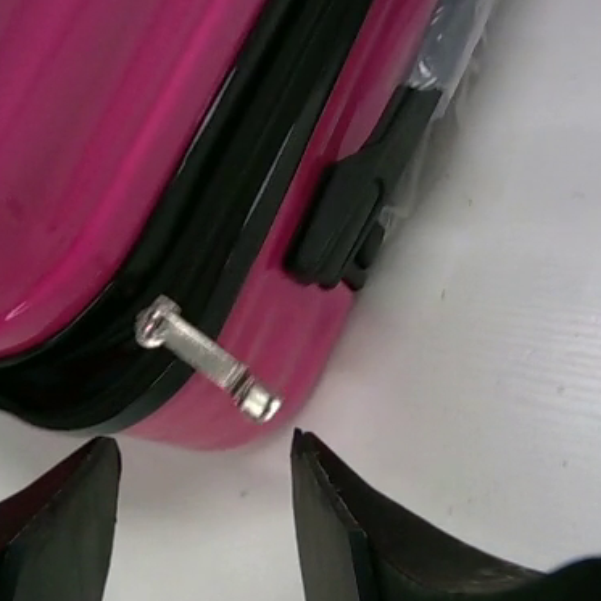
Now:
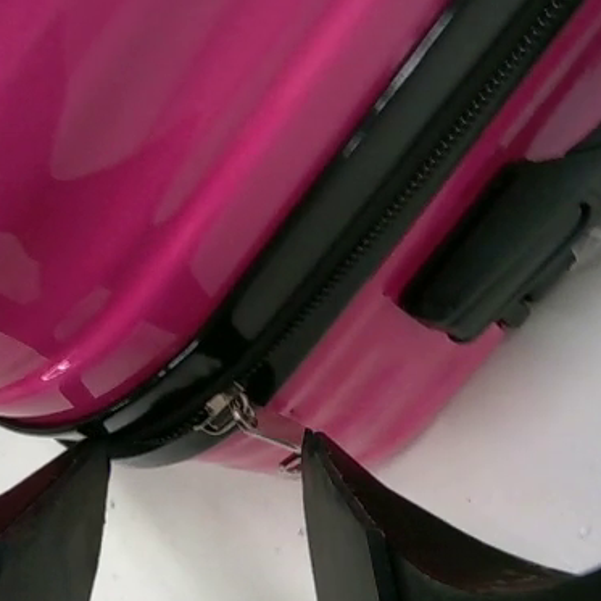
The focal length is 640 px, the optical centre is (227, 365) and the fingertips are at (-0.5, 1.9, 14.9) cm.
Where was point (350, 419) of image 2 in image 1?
[265, 367]
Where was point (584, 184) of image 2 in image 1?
[375, 166]
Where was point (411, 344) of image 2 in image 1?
[295, 301]
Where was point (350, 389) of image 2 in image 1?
[262, 341]
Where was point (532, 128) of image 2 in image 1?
[338, 135]
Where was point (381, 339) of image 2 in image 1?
[274, 299]
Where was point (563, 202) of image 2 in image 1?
[365, 179]
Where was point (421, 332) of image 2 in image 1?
[300, 291]
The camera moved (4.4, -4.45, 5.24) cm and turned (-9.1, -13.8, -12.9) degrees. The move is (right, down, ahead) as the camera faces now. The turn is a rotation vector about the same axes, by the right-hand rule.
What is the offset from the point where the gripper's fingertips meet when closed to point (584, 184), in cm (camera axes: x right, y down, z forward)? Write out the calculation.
In image 1: (375, 166)
Lens distortion: small
Corrected for the turn = (375, 166) rotated by (9.1, 13.8, 12.9) degrees = (629, 85)
Disparity in y = 85 - 184 = -99 px
Pixels from centre = 85 - 365 = -280 px
Depth = (focal length · move down - pixels from centre · move ahead) / disparity = (640 · (-4.45) - (-280) · 5.24) / (-99) = (-2848 - (-1467.2)) / (-99) = -1380.8 / (-99) = 13.9 cm
Right of the camera ≈ 7.9 cm
Down from the camera ≈ -4.0 cm
From the fingertips = (right, down, depth) - fingertips = (7.9, -4.0, 13.9) - (-0.5, 1.9, 14.9) = (8.4, -5.9, -1.0) cm
If I closed now, would that point be between the fingertips? no
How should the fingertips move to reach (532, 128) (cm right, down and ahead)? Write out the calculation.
In image 1: (338, 135)
Lens distortion: small
Corrected for the turn = (338, 135) rotated by (9.1, 13.8, 12.9) degrees = (593, 41)
Disparity in y = 41 - 128 = -87 px
Pixels from centre = 41 - 365 = -324 px
Depth = (focal length · move down - pixels from centre · move ahead) / disparity = (640 · (-4.45) - (-324) · 5.24) / (-87) = (-2848 - (-1697.76)) / (-87) = -1150.24 / (-87) = 13.2 cm
Right of the camera ≈ 6.4 cm
Down from the camera ≈ -5.0 cm
From the fingertips = (right, down, depth) - fingertips = (6.4, -5.0, 13.2) - (-0.5, 1.9, 14.9) = (6.9, -6.9, -1.7) cm
If I closed now, would that point be between the fingertips? no
